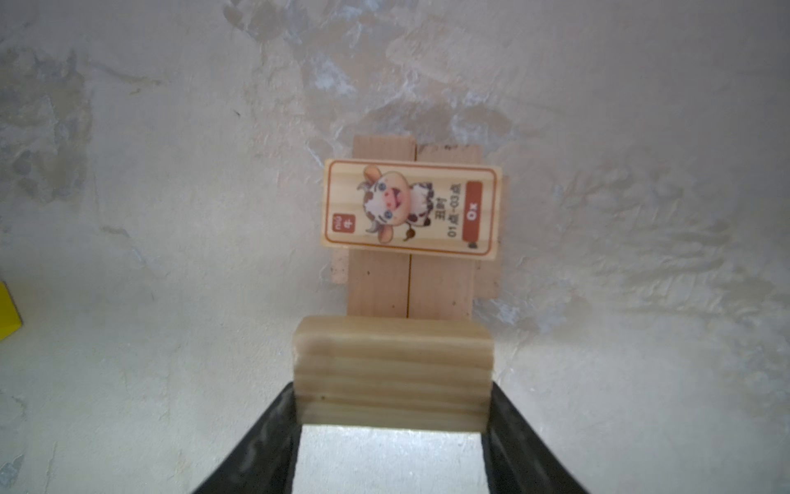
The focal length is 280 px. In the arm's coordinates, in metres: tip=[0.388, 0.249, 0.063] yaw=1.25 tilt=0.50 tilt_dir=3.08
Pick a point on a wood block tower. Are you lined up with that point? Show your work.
Wood block tower: pixel (410, 282)
Spot straight below the gripper: (387, 402)
Error right in the picture ≈ 0.007 m
Error up in the picture ≈ 0.036 m
Picture right, in the arm's axes = (cos(yaw), sin(yaw)) = (cos(1.25), sin(1.25)) = (0.315, 0.949)
Picture up, in the arm's axes = (-sin(yaw), cos(yaw)) = (-0.949, 0.315)
Move = error right · picture right + error up · picture up = 0.007 · (0.315, 0.949) + 0.036 · (-0.949, 0.315) = (-0.032, 0.018) m
Target = tip + move = (0.388, 0.249) + (-0.032, 0.018) = (0.356, 0.267) m
Distance to move = √((-0.032)² + 0.018²) = 0.037 m
Lined up (within 0.02 m)? 0.037 ≥ 0.02, so no
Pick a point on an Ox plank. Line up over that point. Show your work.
Ox plank: pixel (410, 207)
Spot straight below the gripper: (387, 402)
Error right in the picture ≈ 0.008 m
Error up in the picture ≈ 0.061 m
Picture right, in the arm's axes = (cos(yaw), sin(yaw)) = (cos(1.25), sin(1.25)) = (0.315, 0.949)
Picture up, in the arm's axes = (-sin(yaw), cos(yaw)) = (-0.949, 0.315)
Move = error right · picture right + error up · picture up = 0.008 · (0.315, 0.949) + 0.061 · (-0.949, 0.315) = (-0.055, 0.027) m
Target = tip + move = (0.388, 0.249) + (-0.055, 0.027) = (0.333, 0.276) m
Distance to move = √((-0.055)² + 0.027²) = 0.061 m
Lined up already (within 0.02 m)? 0.061 ≥ 0.02, so no
